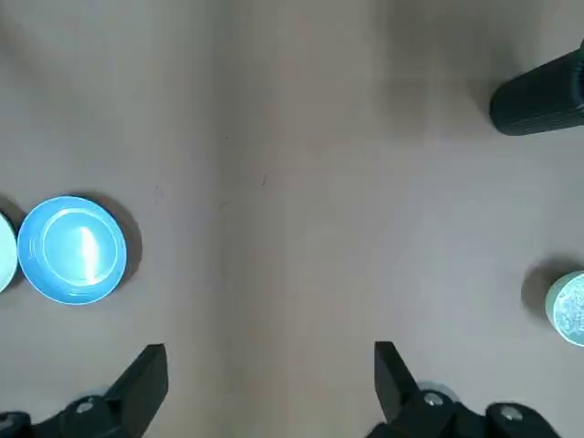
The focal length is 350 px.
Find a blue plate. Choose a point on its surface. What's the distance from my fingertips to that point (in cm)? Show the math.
Where the fingertips would meet: at (273, 344), depth ≈ 15.6 cm
Blue plate: at (71, 242), depth ≈ 65.0 cm
Ahead = object depth − fingertip depth = 65.0 − 15.6 = 49.4 cm
Right of the fingertips ≈ -40.2 cm
Down from the fingertips ≈ -1.4 cm
Total distance = √(ahead² + right² + down²) = √(49.4² + (-40.2)² + (-1.4)²) = 63.7 cm
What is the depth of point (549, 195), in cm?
61.9
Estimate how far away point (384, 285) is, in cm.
64.8
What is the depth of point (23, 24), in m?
0.605
